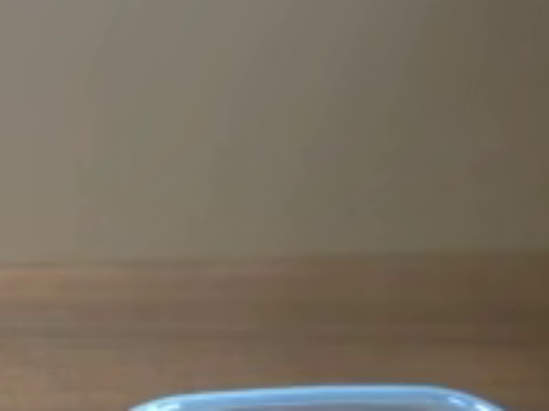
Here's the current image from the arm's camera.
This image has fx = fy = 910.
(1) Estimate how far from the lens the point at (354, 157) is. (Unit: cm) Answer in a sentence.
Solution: Its depth is about 62.9 centimeters.
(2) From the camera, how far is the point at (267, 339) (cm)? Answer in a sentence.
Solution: The camera is 53.3 centimeters from the point at (267, 339).
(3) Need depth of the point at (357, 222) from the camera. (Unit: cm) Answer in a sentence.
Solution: That's 64.6 centimeters.
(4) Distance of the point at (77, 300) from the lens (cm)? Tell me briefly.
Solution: Somewhere near 57.2 centimeters.
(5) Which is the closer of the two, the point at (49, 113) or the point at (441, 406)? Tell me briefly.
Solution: The point at (441, 406), by the look of it.
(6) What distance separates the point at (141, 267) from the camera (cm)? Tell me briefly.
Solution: Roughly 62.2 centimeters.
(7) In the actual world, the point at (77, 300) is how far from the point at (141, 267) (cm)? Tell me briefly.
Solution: roughly 6.3 centimeters
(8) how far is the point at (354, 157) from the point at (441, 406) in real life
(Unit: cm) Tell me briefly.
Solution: Around 30.5 centimeters, point to point.
